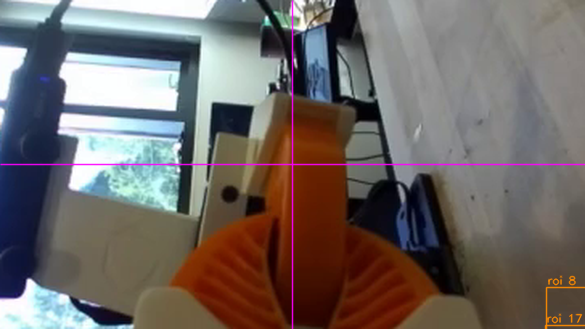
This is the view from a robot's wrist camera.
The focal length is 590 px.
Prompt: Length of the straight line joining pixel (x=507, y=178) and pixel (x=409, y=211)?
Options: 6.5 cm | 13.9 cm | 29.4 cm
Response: 13.9 cm

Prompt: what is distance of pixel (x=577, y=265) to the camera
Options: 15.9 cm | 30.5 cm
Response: 30.5 cm

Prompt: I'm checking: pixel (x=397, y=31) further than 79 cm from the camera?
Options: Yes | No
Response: No

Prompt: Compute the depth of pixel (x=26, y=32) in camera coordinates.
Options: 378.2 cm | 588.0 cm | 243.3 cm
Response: 243.3 cm

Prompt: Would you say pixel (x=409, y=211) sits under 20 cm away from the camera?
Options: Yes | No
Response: No

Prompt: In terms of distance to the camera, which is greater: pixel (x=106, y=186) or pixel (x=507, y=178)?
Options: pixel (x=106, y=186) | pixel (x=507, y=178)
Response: pixel (x=106, y=186)

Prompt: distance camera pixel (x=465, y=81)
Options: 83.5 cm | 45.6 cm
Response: 45.6 cm

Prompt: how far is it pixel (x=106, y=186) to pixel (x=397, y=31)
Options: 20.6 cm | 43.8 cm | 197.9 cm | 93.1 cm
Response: 197.9 cm

